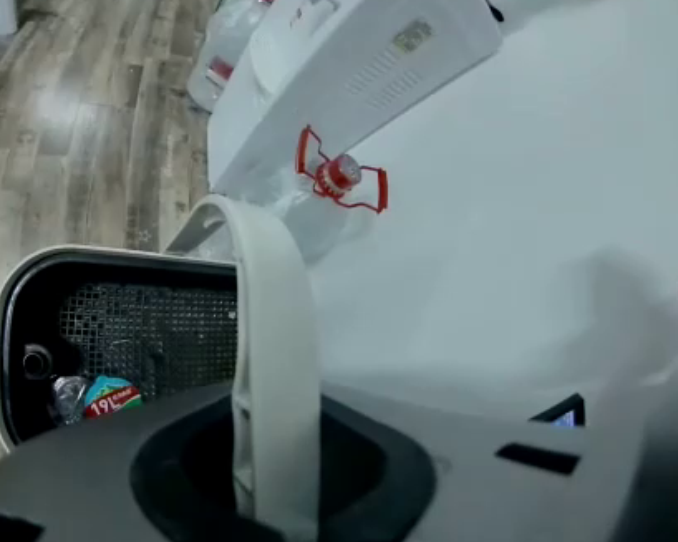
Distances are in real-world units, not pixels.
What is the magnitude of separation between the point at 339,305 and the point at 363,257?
16.3 centimetres

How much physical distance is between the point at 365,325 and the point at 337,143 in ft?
1.593

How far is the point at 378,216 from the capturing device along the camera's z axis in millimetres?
631

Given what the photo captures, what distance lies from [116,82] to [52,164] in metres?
0.418

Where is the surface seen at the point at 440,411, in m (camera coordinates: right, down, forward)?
(0.226, 0.298, 0.511)

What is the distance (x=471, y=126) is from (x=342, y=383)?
0.710m

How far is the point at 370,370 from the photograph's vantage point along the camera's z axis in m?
0.637

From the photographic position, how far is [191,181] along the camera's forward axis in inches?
27.83

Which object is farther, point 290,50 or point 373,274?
point 373,274

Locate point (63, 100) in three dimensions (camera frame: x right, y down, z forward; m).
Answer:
(-0.862, -0.572, 0.393)

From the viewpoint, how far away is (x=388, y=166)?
1.963 ft

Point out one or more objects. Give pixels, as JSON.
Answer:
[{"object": "container", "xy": [4, 343]}, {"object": "label", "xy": [115, 396]}, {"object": "white band", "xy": [269, 325]}, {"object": "small bottle", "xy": [68, 396]}]

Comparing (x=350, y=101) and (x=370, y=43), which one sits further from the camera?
(x=350, y=101)

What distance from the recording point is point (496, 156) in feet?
1.418

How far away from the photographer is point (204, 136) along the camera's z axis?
760 mm

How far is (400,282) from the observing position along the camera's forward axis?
0.594 metres

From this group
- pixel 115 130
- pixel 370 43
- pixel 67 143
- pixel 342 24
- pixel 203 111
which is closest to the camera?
pixel 342 24

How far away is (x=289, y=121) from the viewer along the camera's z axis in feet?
1.639
